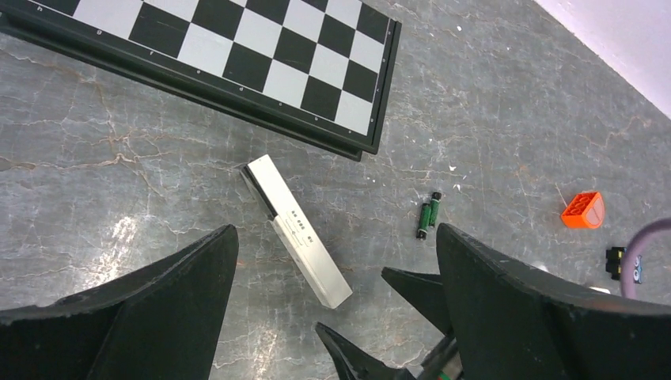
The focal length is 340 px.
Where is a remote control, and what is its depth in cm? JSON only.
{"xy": [297, 233], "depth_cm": 30.3}
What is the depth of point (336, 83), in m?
0.33
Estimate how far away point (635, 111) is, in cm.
66.3
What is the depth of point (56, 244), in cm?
25.2
